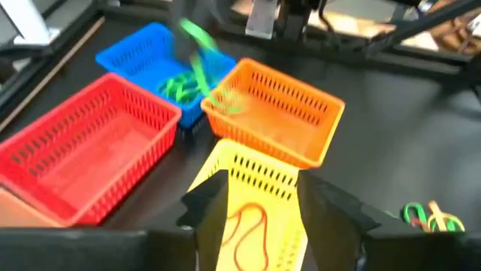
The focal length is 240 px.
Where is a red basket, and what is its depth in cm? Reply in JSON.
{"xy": [77, 158], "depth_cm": 28.5}
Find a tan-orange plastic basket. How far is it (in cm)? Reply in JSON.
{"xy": [282, 119], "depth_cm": 35.8}
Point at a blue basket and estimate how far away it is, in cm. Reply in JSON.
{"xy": [139, 59], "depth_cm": 37.0}
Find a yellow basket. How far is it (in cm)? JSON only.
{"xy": [263, 177], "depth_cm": 27.0}
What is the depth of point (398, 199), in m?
0.305
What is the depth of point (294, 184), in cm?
26.0
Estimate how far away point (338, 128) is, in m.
0.364
